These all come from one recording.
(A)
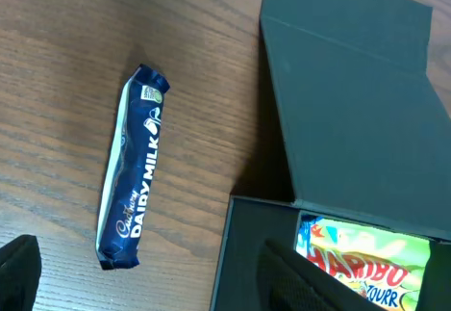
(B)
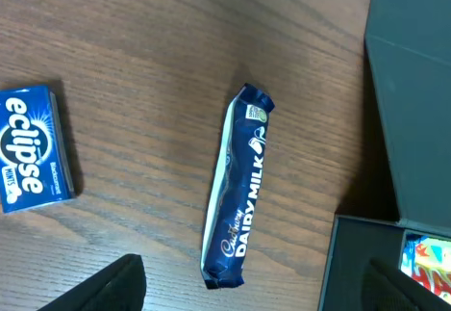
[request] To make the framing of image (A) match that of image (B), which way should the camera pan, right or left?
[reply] left
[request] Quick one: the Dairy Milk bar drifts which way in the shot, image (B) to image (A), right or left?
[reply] left
